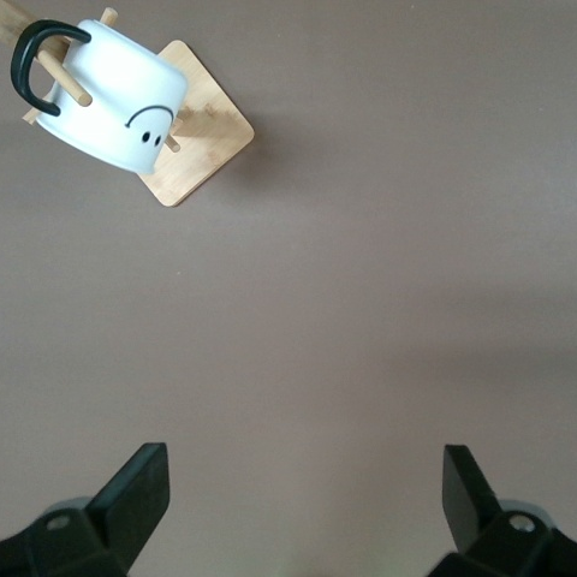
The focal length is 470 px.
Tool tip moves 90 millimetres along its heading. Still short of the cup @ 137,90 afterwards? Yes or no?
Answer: Yes.
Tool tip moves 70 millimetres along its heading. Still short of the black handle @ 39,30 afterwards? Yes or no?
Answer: Yes.
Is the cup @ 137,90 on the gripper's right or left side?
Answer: Left.
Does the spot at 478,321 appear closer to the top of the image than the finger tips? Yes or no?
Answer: Yes.
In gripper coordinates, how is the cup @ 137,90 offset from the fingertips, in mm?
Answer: 138 millimetres to the left; 197 millimetres up; 198 millimetres forward.
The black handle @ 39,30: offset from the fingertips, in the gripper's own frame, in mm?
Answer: 188 millimetres to the left; 224 millimetres up; 164 millimetres forward.
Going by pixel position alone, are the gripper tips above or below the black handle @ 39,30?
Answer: Below.
